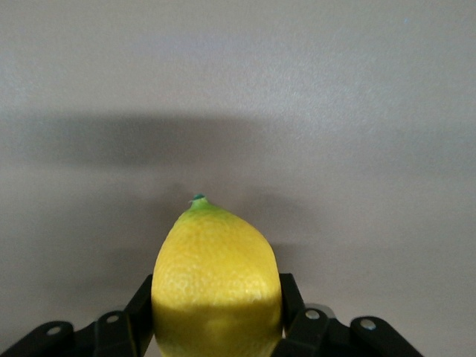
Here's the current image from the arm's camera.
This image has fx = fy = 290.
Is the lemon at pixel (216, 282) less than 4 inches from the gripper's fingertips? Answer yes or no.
Yes
